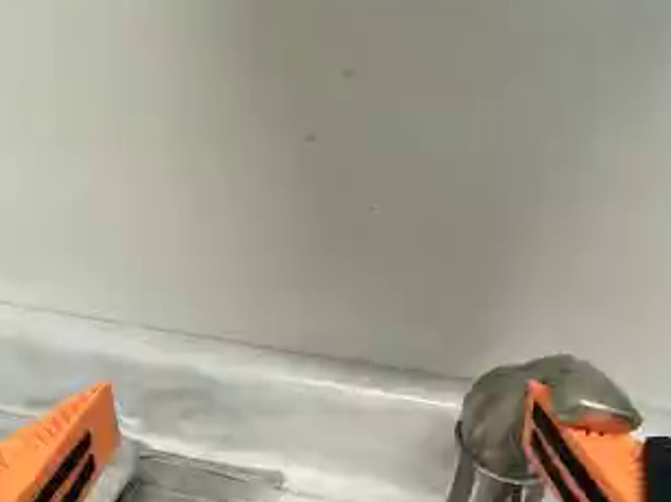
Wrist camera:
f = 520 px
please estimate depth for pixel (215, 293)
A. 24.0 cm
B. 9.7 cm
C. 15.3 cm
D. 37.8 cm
D.
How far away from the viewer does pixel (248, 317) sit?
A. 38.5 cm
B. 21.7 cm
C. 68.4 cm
A.
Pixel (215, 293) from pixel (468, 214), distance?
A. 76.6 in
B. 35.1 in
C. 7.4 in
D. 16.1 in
C.
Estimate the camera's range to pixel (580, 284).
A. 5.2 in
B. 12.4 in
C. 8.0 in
B.
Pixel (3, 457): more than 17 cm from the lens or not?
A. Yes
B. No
B.
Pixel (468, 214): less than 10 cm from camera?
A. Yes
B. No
B.
